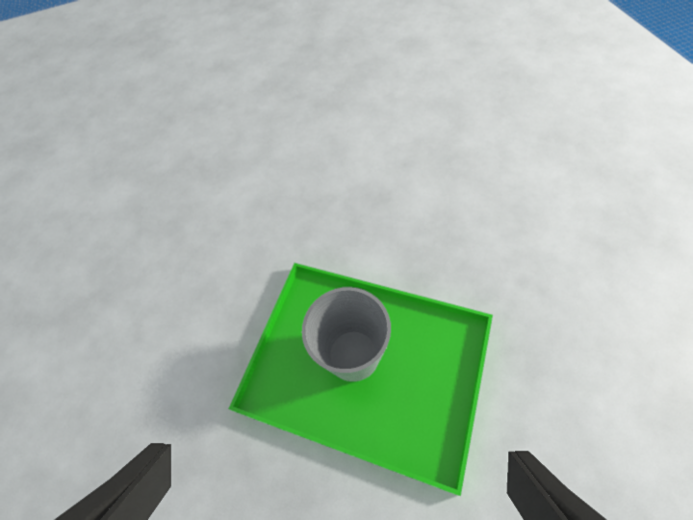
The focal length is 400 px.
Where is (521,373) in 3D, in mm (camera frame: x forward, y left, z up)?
(384, -169, -109)

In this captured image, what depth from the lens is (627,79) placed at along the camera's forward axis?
56.7 centimetres

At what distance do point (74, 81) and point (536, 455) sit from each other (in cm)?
86.9

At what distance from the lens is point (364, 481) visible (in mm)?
352

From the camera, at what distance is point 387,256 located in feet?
1.51

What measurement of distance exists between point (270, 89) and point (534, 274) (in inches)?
18.75

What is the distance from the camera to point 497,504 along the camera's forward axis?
33.5 cm

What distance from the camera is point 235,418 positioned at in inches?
15.29

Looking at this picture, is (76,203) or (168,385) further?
(76,203)

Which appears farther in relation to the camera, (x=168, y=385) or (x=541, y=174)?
(x=541, y=174)

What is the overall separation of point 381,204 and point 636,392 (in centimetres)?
32.3

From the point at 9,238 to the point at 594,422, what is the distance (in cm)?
71.5

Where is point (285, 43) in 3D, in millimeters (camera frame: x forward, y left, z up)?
(686, 106, 373)

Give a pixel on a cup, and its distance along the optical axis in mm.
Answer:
[346, 332], 413 mm

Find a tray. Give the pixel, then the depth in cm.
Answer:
(387, 405), 37.8 cm

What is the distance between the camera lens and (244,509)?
350 millimetres

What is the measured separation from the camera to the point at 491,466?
1.143 feet

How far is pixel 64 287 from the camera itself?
18.97 inches

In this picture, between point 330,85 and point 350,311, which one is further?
point 330,85
